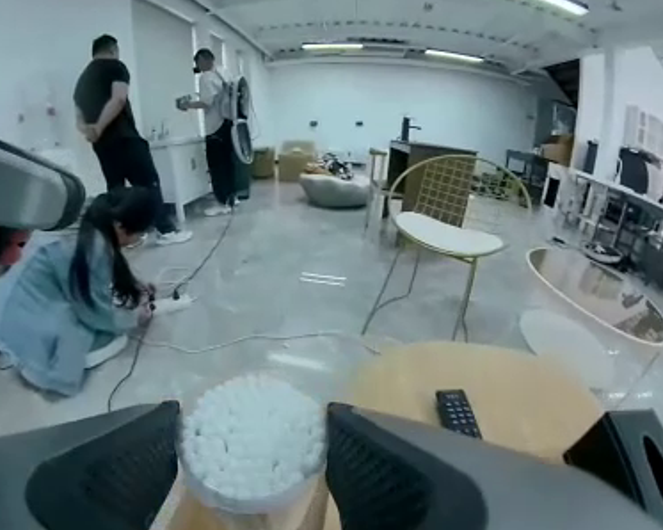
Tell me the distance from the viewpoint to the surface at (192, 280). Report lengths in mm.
1415 millimetres.
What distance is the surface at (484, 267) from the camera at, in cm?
194.1 centimetres.
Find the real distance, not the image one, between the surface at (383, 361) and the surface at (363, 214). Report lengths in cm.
248.4 centimetres.
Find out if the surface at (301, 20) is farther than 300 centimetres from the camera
Yep.
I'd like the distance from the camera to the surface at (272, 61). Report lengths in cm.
460.9 centimetres.
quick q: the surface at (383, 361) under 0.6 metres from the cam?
Yep.
